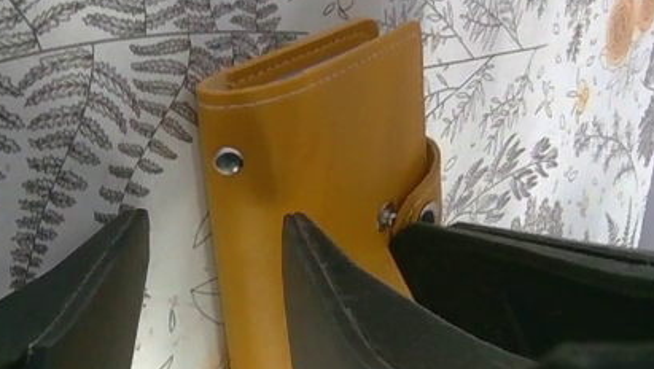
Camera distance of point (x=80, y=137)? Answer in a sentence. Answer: It's 132 millimeters away.
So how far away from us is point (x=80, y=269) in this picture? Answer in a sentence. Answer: Point (x=80, y=269) sits about 103 millimeters away.
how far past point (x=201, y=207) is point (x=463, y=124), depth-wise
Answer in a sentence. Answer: I'd say 97 millimeters.
